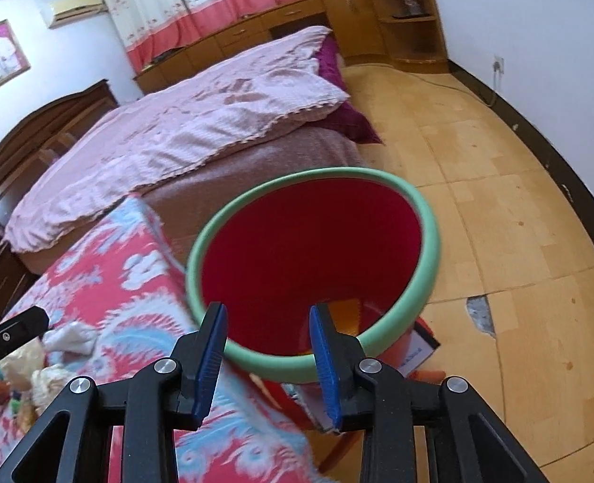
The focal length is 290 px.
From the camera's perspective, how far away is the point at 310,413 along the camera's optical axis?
0.379m

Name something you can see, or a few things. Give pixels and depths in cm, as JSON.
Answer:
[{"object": "orange scrap", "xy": [346, 314], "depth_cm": 46.0}, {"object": "bin", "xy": [324, 174], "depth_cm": 34.5}]

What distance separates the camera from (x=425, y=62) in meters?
1.753

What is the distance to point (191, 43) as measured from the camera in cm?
243.9

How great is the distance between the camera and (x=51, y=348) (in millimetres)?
223

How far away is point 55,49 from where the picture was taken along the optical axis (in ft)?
5.190

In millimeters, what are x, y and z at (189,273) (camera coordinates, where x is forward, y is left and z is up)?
(281, 109, -33)

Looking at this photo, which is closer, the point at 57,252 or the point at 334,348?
the point at 334,348

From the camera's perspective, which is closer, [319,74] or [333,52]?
[319,74]

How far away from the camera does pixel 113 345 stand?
0.232 metres

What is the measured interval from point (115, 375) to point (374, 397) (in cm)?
24.1

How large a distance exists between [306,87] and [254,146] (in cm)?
19.2

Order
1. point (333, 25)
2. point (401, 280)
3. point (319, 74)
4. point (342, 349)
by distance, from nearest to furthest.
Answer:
point (342, 349) → point (401, 280) → point (319, 74) → point (333, 25)

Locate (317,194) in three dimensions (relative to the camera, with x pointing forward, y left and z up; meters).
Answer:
(0.363, -0.026, 0.059)

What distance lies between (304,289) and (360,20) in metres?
2.562

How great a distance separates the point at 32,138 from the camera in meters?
1.481

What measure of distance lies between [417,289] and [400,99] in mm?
1794

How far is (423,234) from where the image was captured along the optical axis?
0.225 metres
